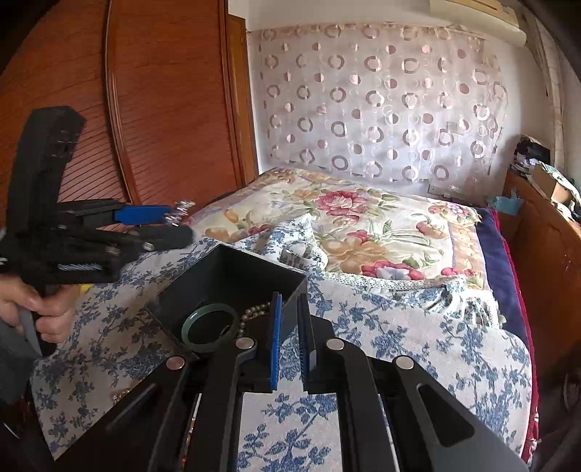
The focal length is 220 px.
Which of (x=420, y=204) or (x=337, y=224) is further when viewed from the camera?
(x=420, y=204)

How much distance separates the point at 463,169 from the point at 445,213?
0.915 metres

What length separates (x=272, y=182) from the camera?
1263mm

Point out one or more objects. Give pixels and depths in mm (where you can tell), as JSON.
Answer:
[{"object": "pearl string", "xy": [256, 310]}, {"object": "wooden wardrobe", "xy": [145, 109], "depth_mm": 670}, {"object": "black square box", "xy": [232, 272], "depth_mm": 281}, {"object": "green bangle", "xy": [210, 329]}, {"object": "flowered cloth", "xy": [399, 345], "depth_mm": 197}]

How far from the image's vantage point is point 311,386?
0.067m

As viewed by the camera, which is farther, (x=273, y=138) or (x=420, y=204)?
(x=273, y=138)

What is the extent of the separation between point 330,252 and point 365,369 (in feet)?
2.299

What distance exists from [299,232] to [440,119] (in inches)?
61.70

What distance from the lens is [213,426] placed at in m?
0.041

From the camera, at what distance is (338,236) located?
84.9cm

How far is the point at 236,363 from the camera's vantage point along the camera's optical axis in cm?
6.6

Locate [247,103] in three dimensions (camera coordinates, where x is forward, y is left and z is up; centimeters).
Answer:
(187.6, 41.5, 140.7)

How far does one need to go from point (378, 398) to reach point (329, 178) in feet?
4.612

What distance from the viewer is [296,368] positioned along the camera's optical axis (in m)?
0.194

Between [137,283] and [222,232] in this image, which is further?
[222,232]

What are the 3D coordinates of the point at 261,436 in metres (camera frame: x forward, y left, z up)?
(0.138, 0.024, -0.164)

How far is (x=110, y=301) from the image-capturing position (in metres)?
0.271

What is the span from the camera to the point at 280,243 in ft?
2.573
